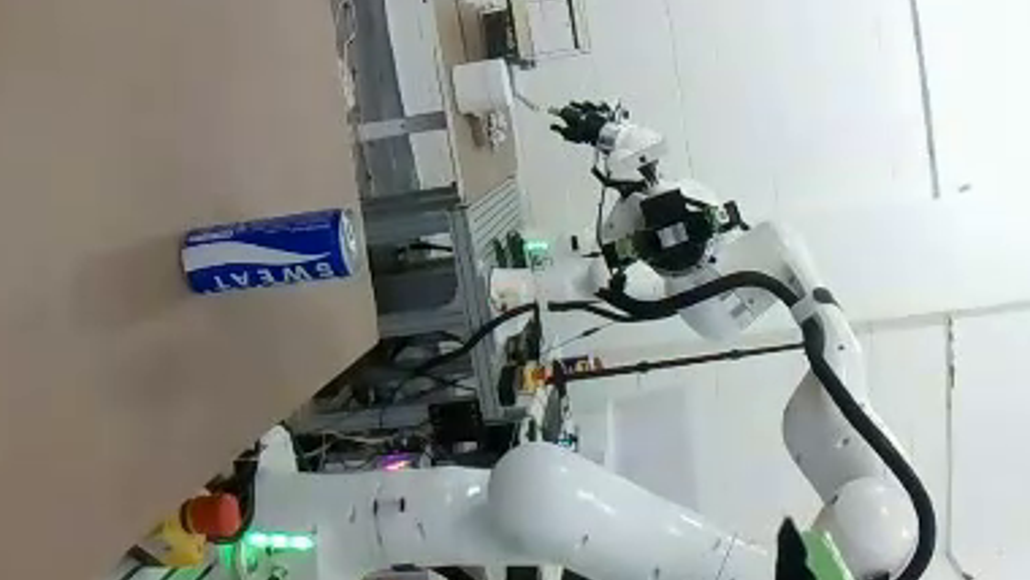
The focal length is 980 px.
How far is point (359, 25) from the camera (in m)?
4.215
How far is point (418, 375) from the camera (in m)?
2.913
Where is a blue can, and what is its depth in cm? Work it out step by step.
Pixel: (299, 247)
Opposite edges: (182, 265), (357, 240)
Size in pixels = √((357 - 182)² + (265 - 240)²) = 177 px
Real size ≈ 13.4 cm
Depth = focal length · real size / size in pixels = 980 · 13.4 / 177 = 74.2 cm
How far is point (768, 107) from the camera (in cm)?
398.5
